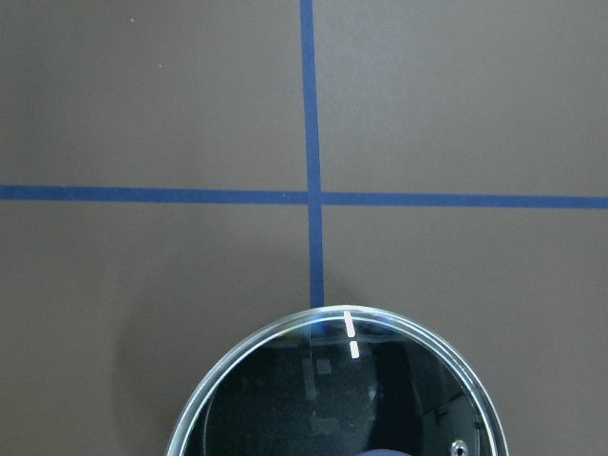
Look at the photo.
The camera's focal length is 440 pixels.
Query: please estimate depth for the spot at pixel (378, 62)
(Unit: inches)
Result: 13.8
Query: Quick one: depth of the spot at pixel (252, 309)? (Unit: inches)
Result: 12.1
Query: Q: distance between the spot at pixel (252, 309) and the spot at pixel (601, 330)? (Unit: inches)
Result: 10.9
